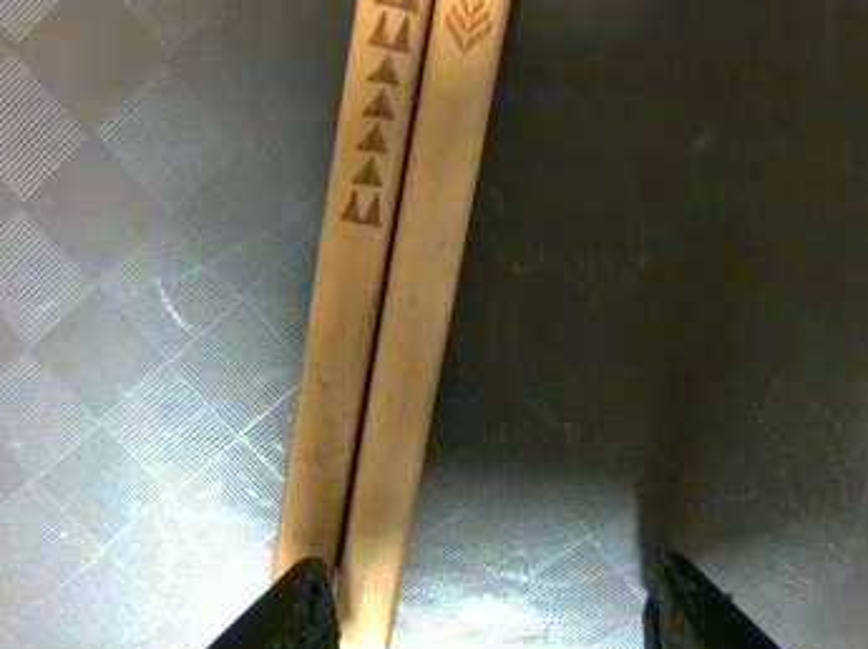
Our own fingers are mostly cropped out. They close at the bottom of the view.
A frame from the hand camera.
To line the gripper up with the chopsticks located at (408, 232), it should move 0.007 m to the left and 0.043 m up.
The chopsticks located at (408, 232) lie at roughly 0.092 m from the camera.
